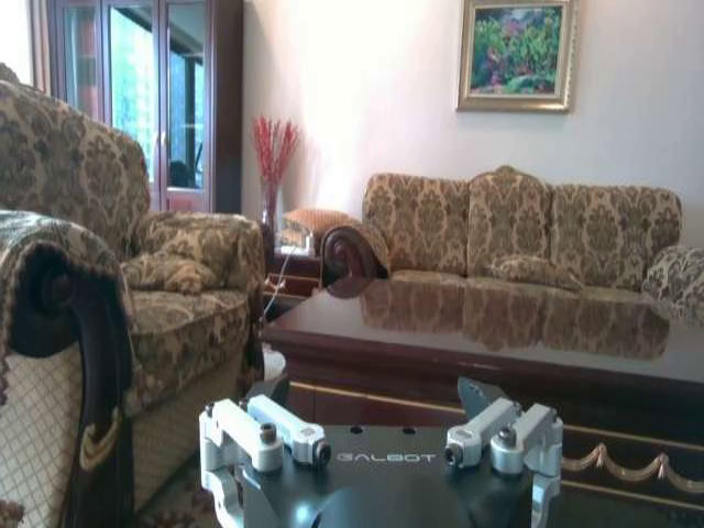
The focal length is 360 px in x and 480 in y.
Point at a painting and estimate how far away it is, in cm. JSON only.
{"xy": [517, 66], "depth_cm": 264.5}
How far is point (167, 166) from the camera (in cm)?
279.6
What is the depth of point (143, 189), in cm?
171.8
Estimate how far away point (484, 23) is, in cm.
265.1
